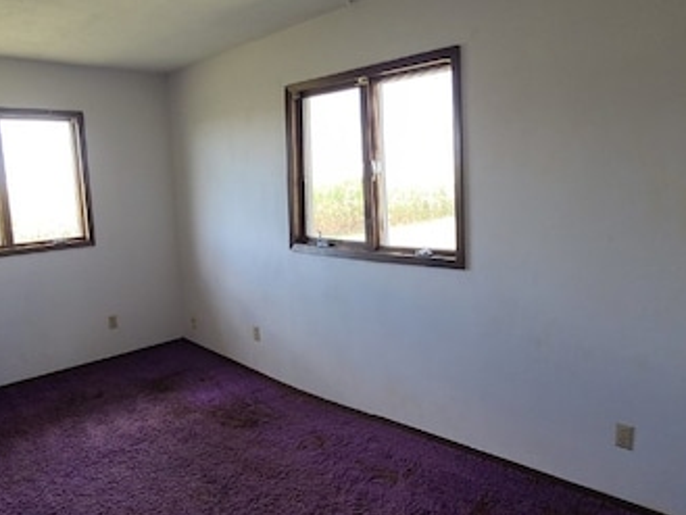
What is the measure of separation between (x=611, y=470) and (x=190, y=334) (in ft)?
11.7

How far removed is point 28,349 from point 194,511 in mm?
2412

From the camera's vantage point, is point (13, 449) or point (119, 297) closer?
point (13, 449)

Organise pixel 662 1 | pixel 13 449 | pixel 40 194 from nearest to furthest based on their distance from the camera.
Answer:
pixel 662 1, pixel 13 449, pixel 40 194

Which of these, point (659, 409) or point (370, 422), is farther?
point (370, 422)

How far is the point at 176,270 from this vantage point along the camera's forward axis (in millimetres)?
4782

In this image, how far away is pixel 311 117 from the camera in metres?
3.42

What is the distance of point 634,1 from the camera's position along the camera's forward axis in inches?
81.2

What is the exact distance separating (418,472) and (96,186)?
327cm

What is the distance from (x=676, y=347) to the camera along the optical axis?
2.10 meters

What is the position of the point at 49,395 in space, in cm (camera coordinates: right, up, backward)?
(-210, -98, -367)

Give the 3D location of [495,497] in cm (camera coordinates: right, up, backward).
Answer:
(67, -108, -240)

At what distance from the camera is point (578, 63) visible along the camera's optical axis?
2.22 metres

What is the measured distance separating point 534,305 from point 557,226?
374 millimetres

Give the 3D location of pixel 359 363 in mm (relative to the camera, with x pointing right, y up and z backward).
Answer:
(89, -654, -3255)

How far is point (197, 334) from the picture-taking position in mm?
4714

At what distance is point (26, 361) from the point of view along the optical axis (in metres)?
3.92

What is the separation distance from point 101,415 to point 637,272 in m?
3.11

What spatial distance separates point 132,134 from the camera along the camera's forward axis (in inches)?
172

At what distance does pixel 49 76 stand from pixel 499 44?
3262 millimetres

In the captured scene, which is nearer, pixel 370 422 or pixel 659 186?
pixel 659 186

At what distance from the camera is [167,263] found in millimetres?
4714

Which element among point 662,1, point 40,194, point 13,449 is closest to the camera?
point 662,1
